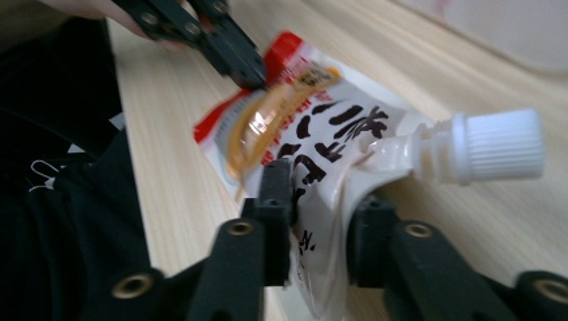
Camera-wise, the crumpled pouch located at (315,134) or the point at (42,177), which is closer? the crumpled pouch located at (315,134)
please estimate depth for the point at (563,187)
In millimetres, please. 98 millimetres
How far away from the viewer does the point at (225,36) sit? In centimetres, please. 16.5 centimetres
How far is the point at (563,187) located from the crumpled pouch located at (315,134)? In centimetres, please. 8.6 centimetres
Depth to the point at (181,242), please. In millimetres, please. 162 millimetres
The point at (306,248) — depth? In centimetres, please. 8.6 centimetres
